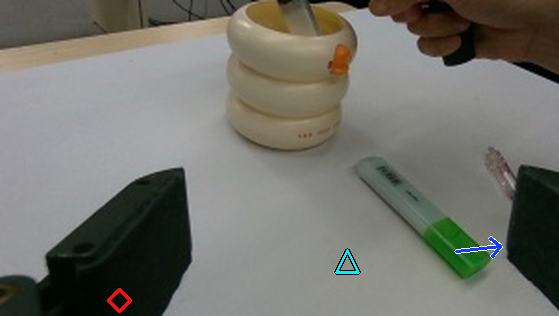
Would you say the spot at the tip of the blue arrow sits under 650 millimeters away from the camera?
yep
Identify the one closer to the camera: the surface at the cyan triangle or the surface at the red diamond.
the surface at the red diamond
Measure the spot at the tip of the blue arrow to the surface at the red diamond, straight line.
about 280 millimeters
